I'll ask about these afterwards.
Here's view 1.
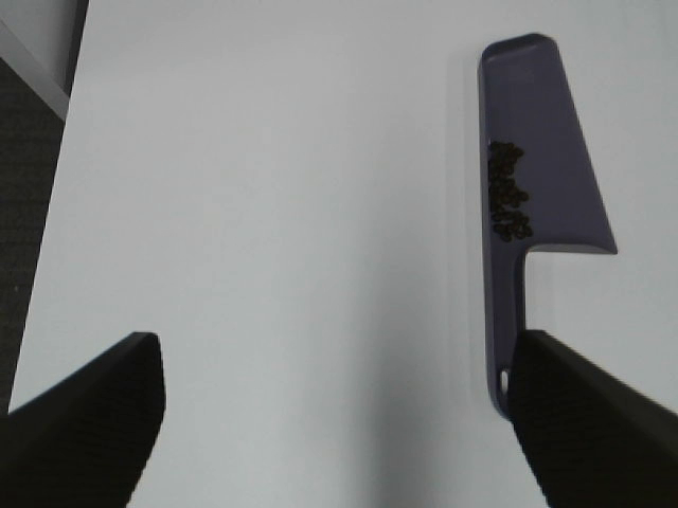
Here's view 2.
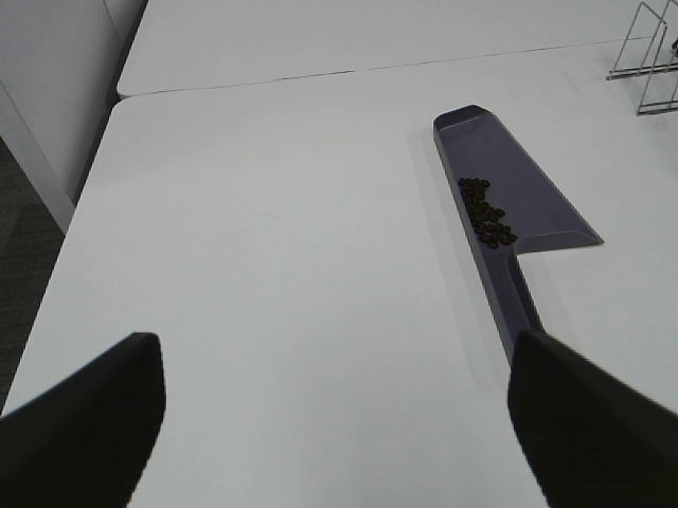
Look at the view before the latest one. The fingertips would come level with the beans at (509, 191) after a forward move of 14 inches.
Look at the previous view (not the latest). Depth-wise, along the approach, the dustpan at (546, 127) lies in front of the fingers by 15 inches.
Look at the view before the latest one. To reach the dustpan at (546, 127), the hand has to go right.
